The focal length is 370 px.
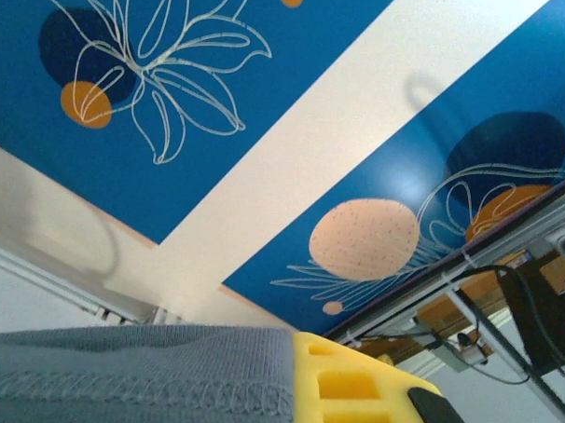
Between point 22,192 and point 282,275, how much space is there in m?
0.409

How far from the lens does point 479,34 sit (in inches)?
16.06

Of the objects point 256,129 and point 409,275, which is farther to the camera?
point 409,275

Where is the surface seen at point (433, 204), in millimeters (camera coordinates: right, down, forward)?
(222, -10, 538)

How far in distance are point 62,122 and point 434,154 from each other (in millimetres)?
488

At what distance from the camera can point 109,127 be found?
1.544 ft

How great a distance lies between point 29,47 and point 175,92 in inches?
6.57

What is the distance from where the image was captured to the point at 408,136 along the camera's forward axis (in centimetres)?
47.8

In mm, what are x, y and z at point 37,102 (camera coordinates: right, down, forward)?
(-303, -135, 453)

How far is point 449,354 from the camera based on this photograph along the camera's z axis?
69.4 cm

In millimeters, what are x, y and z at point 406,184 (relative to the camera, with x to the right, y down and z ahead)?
(175, -38, 519)

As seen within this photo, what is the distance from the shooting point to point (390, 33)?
0.408 meters

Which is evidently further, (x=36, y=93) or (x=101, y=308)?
(x=101, y=308)

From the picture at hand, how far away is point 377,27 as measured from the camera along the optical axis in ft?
1.327

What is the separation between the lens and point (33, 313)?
0.506 meters

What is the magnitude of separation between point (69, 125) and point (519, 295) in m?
0.713

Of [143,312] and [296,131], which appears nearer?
[296,131]

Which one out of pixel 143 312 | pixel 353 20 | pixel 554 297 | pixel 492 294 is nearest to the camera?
pixel 353 20

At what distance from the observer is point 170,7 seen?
39.5 centimetres

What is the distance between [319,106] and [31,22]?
335 millimetres

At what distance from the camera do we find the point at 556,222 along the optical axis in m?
0.514

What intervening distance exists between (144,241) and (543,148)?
59.1 cm

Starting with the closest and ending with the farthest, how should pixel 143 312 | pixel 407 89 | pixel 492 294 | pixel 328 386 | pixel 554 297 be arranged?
pixel 328 386
pixel 407 89
pixel 554 297
pixel 143 312
pixel 492 294
